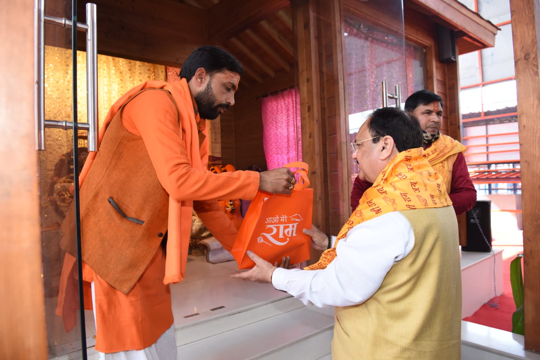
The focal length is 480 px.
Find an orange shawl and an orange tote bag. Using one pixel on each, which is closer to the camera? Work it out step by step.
Orange shawl: at (175, 206), depth: about 157.7 cm
Orange tote bag: at (277, 225), depth: about 197.4 cm
Comparison: 157.7 < 197.4
Closer: orange shawl
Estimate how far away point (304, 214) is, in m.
2.08
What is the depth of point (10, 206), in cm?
98.1
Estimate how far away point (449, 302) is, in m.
1.42
